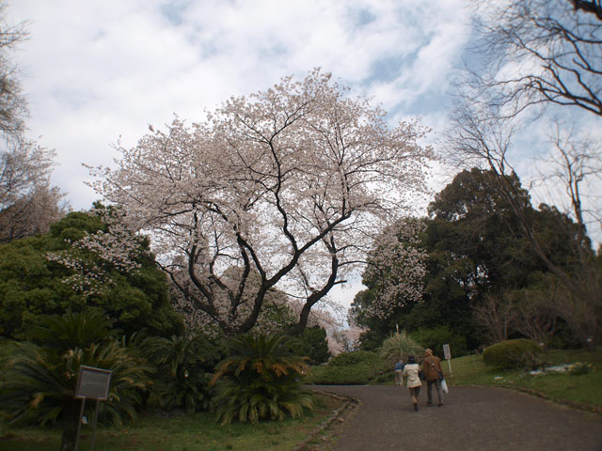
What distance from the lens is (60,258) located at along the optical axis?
11.2 meters

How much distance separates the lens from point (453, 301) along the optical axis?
25.6 m

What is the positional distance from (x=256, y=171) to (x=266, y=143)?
83cm

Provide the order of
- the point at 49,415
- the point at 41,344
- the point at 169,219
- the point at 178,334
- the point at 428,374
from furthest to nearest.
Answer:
the point at 178,334
the point at 169,219
the point at 428,374
the point at 41,344
the point at 49,415

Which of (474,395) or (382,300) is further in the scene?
(382,300)

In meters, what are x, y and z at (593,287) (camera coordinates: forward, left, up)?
(8.24, -6.44, -1.36)

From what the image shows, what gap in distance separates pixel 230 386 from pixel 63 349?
13.7ft

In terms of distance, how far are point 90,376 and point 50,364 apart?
173 centimetres

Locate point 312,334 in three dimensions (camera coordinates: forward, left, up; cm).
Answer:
(3366, -106, -987)

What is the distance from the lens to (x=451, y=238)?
26469 mm

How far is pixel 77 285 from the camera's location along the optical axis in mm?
10922

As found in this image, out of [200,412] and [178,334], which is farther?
[178,334]

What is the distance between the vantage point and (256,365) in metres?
9.16

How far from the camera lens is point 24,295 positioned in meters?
10.4

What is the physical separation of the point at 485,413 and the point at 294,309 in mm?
9827

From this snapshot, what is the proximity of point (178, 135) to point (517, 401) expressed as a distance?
1166 cm

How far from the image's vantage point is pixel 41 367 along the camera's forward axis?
19.9 feet

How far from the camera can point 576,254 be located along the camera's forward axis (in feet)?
32.0

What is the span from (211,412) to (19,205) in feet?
61.3

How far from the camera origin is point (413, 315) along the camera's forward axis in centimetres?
2697

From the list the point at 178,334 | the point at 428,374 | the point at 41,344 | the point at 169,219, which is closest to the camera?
the point at 41,344

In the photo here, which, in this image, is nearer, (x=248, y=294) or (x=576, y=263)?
(x=576, y=263)

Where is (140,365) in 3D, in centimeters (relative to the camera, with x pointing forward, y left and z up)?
(938, 403, -351)
